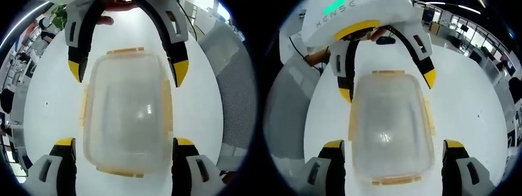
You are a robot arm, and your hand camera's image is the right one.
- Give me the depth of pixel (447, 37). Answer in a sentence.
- The depth of pixel (447, 37) is 272 centimetres.
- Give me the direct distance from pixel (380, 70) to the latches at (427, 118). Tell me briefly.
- Straight-line distance, pixel (380, 70) to the latches at (427, 118): 20 centimetres.
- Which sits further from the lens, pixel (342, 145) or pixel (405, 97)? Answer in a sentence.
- Of pixel (405, 97) and pixel (342, 145), the more remote from the camera is pixel (405, 97).
